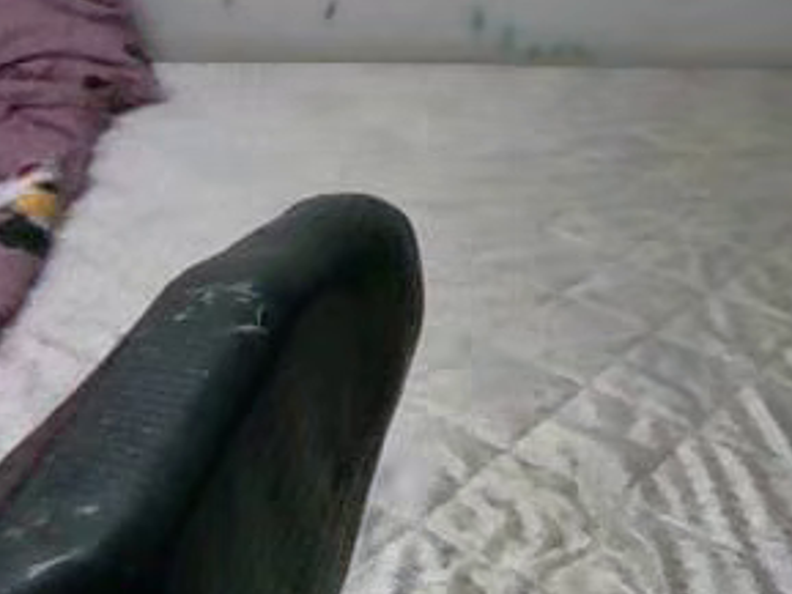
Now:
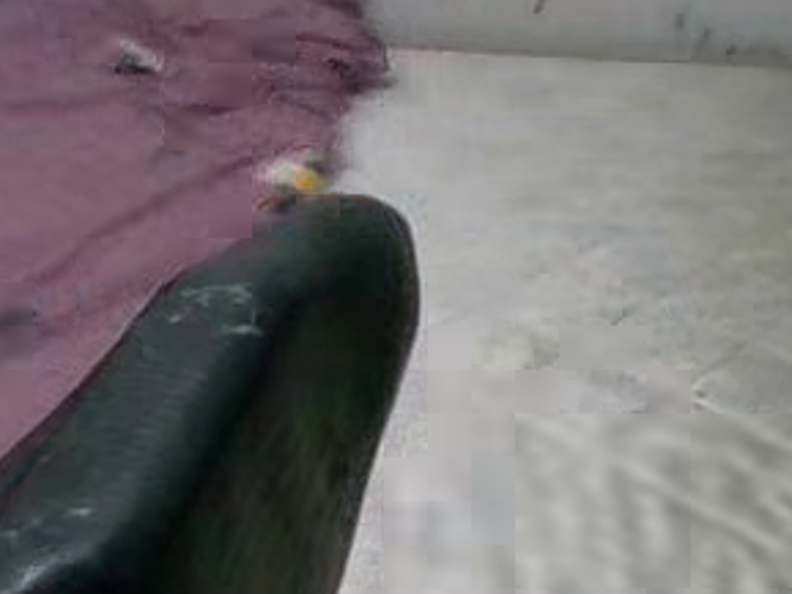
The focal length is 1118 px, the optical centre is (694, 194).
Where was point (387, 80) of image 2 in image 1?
[158, 95]
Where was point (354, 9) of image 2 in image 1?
[121, 23]
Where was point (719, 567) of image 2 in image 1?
[411, 570]
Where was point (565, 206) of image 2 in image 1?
hidden
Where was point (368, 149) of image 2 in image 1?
[128, 166]
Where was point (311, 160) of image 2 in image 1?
[42, 180]
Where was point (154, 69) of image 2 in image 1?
out of view
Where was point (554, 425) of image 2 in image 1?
hidden
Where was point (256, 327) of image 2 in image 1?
on the gripper
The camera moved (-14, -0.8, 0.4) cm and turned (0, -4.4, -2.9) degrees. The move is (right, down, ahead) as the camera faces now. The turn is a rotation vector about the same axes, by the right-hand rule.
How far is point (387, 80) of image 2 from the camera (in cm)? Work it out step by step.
Match in image 1: (158, 95)
Lens distortion: small
Corrected for the turn = (158, 95) rotated by (0, 4.4, 2.9) degrees = (265, 74)
Parallax in x = 265 - 387 = -122 px
Pixels from centre = 265 - 694 = -429 px
Depth = (focal length * move right - pixels from centre * move ahead) / parallax = (1118 * (-14) - (-429) * 0.4) / (-122) = (-15652 - (-171.6)) / (-122) = -15480.4 / (-122) = 126.9 cm
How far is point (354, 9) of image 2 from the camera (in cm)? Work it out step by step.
Match in image 1: (121, 23)
Lens distortion: small
Corrected for the turn = (121, 23) rotated by (0, 4.4, 2.9) degrees = (234, 3)
Parallax in x = 234 - 354 = -120 px
Pixels from centre = 234 - 694 = -460 px
Depth = (focal length * move right - pixels from centre * move ahead) / parallax = (1118 * (-14) - (-460) * 0.4) / (-120) = (-15652 - (-184)) / (-120) = -15468 / (-120) = 128.9 cm
